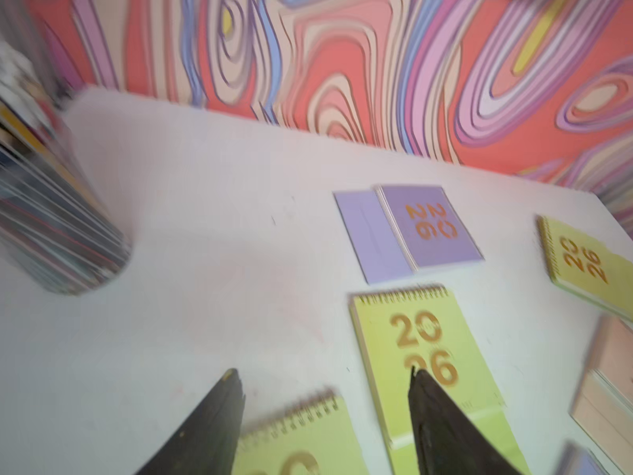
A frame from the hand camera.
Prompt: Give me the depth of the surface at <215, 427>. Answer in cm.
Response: 7.4 centimetres

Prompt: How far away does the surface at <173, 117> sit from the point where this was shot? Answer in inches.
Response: 17.1 inches

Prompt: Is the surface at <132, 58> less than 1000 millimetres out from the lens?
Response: yep

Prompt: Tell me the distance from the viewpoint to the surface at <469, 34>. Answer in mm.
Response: 406 millimetres

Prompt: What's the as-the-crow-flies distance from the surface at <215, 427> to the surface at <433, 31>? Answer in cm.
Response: 52.1 centimetres

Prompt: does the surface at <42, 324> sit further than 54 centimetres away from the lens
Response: nope

